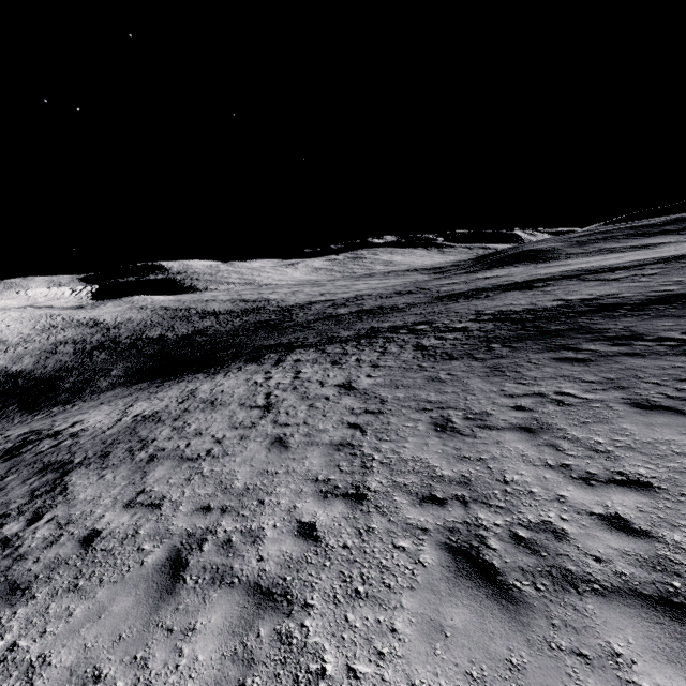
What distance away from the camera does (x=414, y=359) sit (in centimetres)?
1566

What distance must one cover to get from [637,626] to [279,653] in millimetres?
3330

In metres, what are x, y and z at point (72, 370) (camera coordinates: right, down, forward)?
(-45.67, 4.61, 57.88)

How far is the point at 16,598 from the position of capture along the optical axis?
4.89 meters

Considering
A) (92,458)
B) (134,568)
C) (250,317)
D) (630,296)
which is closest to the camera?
(134,568)

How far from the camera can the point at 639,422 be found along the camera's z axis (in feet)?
21.6

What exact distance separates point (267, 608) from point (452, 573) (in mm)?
2179

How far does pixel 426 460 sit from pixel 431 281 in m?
67.1

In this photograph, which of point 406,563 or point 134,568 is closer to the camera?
point 406,563

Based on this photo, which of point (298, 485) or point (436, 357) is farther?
point (436, 357)

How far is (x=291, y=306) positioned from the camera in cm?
7794

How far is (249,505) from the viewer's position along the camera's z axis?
20.4 feet

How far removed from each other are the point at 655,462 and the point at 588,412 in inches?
83.7

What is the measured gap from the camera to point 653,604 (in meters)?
3.25

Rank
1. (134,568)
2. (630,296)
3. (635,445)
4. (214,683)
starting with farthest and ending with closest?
(630,296) > (635,445) > (134,568) > (214,683)

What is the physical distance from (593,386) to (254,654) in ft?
30.0

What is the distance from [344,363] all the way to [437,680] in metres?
15.3

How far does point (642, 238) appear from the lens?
70938 millimetres

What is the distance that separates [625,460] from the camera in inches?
218

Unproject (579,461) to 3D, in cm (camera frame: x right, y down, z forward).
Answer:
(395, 198, 573)

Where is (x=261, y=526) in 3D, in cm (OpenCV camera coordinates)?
(-132, 296, 552)

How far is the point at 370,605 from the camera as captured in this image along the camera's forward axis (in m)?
3.76
